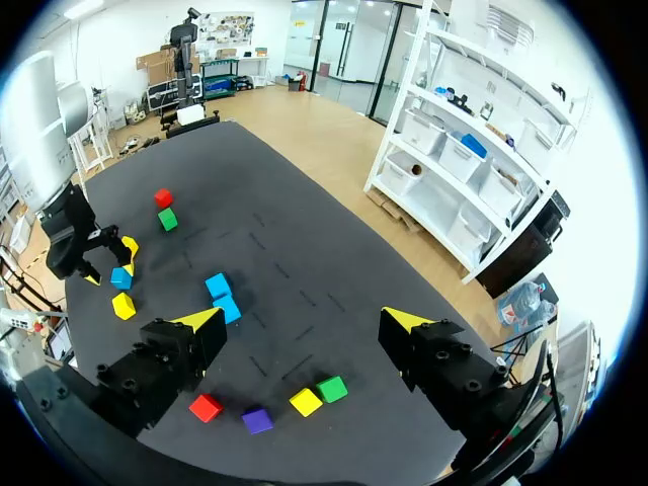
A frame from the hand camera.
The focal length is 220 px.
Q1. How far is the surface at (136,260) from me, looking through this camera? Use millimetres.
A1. about 313 millimetres

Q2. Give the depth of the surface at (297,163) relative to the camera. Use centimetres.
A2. about 182.1 centimetres

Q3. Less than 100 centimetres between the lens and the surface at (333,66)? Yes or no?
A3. no

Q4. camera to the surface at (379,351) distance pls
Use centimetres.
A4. about 29.3 centimetres

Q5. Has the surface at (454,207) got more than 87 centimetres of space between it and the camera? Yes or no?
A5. yes

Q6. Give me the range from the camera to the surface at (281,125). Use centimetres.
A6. about 226.8 centimetres

